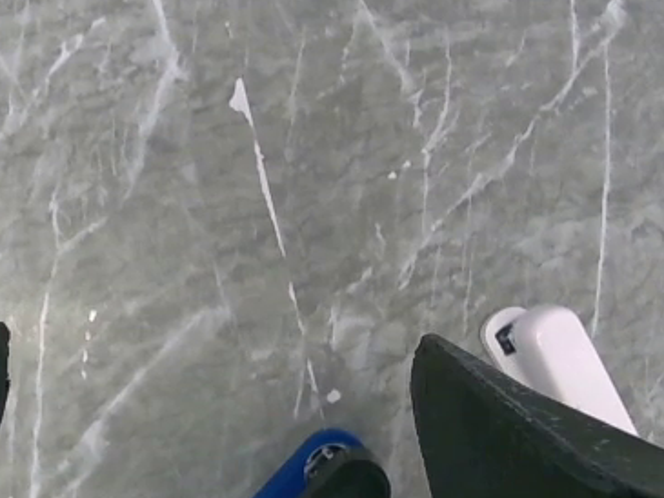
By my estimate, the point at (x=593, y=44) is 17.2 in from the camera.
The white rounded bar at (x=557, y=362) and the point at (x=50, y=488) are 9.6 in apart.
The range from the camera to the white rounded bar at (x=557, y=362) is 13.6 in.
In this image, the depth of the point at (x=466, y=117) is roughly 16.1 in.
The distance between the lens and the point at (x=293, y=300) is 14.4 in.
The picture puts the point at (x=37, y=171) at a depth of 13.5 in.
